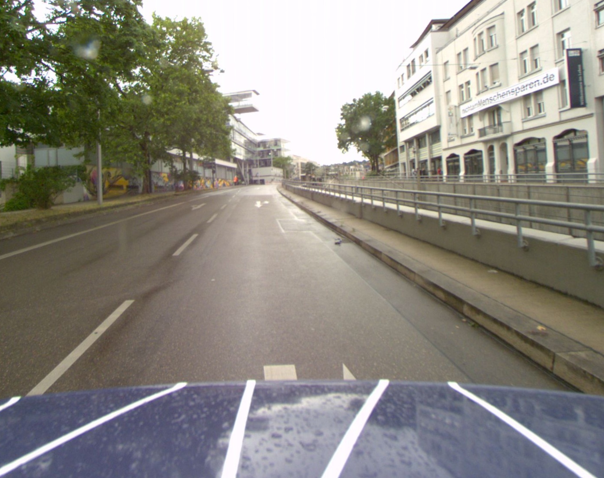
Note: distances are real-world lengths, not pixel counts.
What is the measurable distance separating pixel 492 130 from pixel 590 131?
34.9 ft

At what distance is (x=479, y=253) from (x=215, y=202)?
71.1 feet

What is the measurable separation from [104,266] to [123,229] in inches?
254

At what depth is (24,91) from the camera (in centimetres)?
1521

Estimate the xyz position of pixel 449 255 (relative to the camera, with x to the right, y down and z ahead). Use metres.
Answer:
(2.39, 0.22, 7.04)

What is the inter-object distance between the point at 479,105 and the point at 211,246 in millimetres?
36949

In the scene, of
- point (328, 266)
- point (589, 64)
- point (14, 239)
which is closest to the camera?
point (328, 266)

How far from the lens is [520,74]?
3361cm

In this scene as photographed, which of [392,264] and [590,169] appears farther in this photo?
[590,169]

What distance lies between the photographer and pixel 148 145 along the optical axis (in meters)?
28.6

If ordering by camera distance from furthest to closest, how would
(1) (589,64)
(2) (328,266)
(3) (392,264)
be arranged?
(1) (589,64) → (2) (328,266) → (3) (392,264)

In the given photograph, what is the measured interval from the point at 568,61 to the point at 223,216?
26000mm

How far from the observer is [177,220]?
52.4 ft

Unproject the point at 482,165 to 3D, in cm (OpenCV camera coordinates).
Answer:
(1978, -856, 4654)

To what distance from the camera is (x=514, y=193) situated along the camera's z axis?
18204mm

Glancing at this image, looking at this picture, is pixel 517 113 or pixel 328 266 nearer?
pixel 328 266

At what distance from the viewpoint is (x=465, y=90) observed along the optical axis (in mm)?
42226

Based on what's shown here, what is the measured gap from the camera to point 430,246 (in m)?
7.65

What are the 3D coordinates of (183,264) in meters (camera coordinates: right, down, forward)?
(-2.45, 0.50, 7.83)

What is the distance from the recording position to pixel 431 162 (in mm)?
52878

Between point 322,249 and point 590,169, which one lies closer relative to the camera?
point 322,249

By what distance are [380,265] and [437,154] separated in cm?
4820

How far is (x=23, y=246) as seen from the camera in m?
10.1
